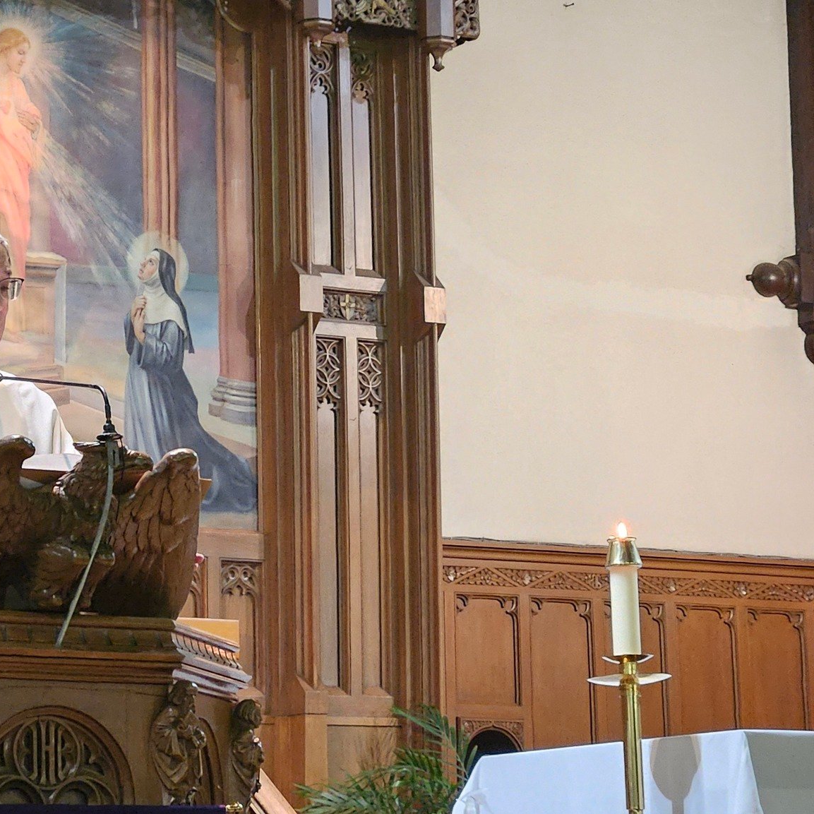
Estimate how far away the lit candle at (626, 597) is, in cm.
793.4
